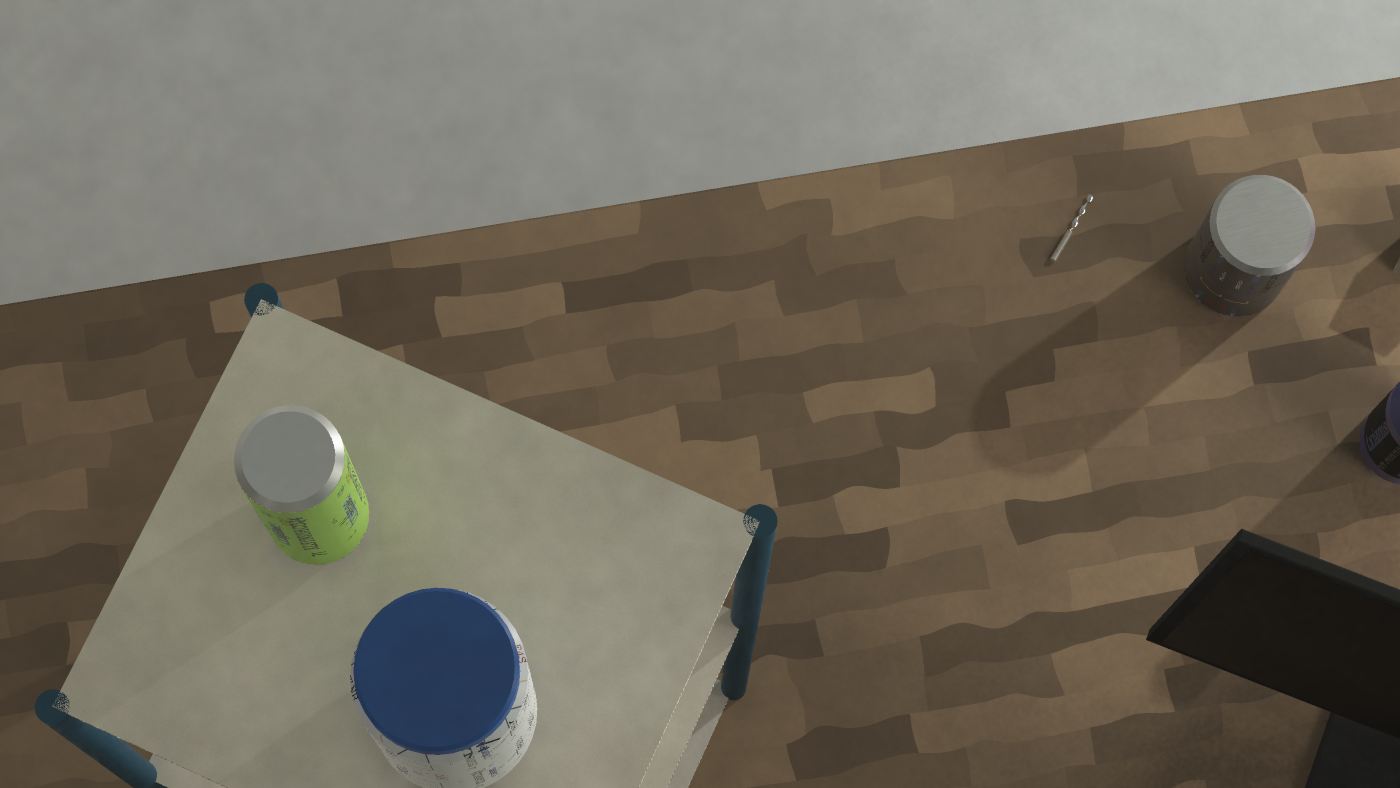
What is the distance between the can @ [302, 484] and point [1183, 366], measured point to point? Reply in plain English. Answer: The 3D distance between the can @ [302, 484] and point [1183, 366] comes to 0.91 meters.
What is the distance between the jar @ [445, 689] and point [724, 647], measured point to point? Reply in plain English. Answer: The 3D distance between the jar @ [445, 689] and point [724, 647] comes to 0.45 meters.
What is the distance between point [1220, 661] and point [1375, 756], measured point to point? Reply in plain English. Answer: The 3D distance between point [1220, 661] and point [1375, 756] comes to 0.19 meters.
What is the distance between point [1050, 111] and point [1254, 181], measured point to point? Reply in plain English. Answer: The 3D distance between point [1050, 111] and point [1254, 181] comes to 0.97 meters.
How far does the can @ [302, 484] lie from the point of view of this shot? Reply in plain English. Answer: In camera coordinates, the can @ [302, 484] has a depth of 1.41 meters.
